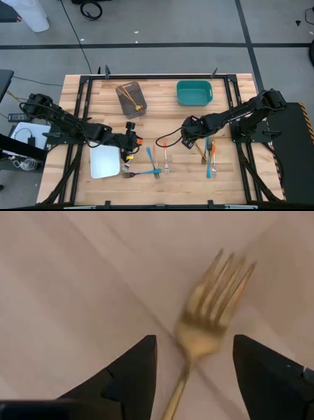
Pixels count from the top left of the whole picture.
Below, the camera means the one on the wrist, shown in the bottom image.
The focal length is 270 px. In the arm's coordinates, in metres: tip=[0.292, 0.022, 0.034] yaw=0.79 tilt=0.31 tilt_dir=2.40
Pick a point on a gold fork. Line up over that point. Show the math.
Gold fork: pixel (206, 319)
Going straight down, the gripper lands at: (193, 327)
Error right in the picture ≈ 0.008 m
Error up in the picture ≈ 0.005 m
Picture right, in the arm's axes = (cos(yaw), sin(yaw)) = (cos(0.79), sin(0.79)) = (0.704, 0.710)
Picture up, in the arm's axes = (-sin(yaw), cos(yaw)) = (-0.710, 0.704)
Move = error right × picture right + error up × picture up = 0.008 × (0.704, 0.710) + 0.005 × (-0.710, 0.704) = (0.002, 0.009) m
New position = tip + move = (0.292, 0.022) + (0.002, 0.009) = (0.294, 0.031) m
Distance to move = √(0.002² + 0.009²) = 0.009 m
Lined up already (within 0.02 m)? 0.009 < 0.02, so yes
